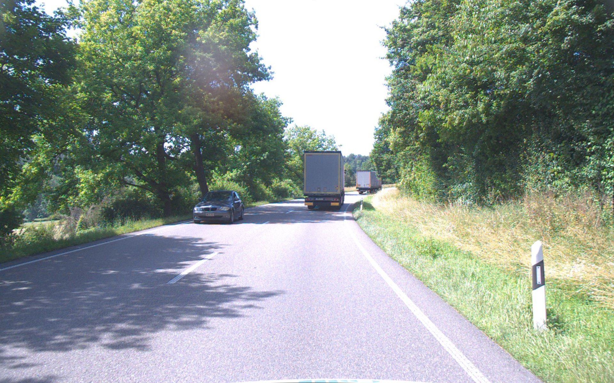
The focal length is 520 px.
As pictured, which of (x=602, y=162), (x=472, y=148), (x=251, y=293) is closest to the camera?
(x=251, y=293)

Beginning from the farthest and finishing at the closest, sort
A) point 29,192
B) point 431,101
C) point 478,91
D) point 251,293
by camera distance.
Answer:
point 29,192
point 431,101
point 478,91
point 251,293

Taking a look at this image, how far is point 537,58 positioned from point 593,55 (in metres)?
1.29

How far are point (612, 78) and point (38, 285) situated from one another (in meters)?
11.4

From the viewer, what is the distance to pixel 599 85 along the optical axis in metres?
11.5

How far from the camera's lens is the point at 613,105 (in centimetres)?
1121

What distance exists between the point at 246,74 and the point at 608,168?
2039 cm

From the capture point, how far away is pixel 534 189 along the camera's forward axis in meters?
15.1

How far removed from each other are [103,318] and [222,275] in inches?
122

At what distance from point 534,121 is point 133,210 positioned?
18774 millimetres

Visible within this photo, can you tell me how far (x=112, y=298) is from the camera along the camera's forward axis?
7.18 meters

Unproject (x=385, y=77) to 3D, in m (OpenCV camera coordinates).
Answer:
(4.15, -6.00, 29.16)

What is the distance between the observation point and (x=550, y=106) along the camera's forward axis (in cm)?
1300

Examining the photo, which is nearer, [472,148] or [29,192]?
[472,148]

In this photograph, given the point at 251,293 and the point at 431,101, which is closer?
the point at 251,293

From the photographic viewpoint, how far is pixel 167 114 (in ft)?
83.1

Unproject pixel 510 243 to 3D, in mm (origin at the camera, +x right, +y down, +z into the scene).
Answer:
(4568, 1199, 11862)

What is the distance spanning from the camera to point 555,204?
41.3 feet

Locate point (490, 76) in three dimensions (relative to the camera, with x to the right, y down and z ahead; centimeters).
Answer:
(542, -324, 1570)

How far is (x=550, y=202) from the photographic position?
1278 cm

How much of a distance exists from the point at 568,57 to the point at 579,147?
7.91ft

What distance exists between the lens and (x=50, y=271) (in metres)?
9.64

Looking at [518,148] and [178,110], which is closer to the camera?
[518,148]
